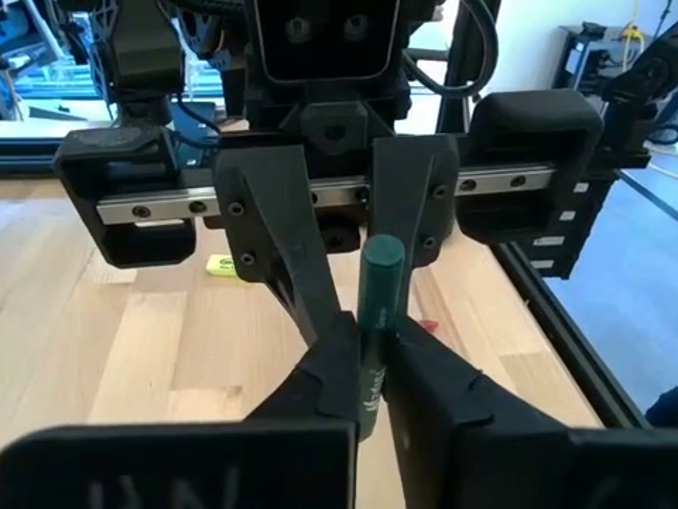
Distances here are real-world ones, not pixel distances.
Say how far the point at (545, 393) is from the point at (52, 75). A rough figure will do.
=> About 269 cm.
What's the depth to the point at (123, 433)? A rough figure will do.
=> About 4 cm.
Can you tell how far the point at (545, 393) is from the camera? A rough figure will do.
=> About 32 cm.
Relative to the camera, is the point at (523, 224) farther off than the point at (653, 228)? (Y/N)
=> N.
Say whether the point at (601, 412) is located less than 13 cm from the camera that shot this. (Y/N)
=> N.
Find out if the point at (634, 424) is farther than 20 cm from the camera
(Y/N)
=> Y.
